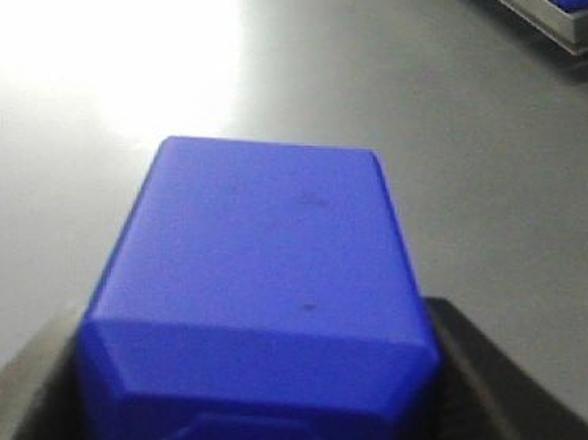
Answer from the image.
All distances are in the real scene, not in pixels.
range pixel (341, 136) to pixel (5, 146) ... 0.90 meters
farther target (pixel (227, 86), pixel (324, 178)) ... pixel (227, 86)
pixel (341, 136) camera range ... 1.93 meters
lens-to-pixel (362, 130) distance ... 1.93 meters
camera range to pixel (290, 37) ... 2.34 meters
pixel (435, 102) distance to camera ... 1.98 meters
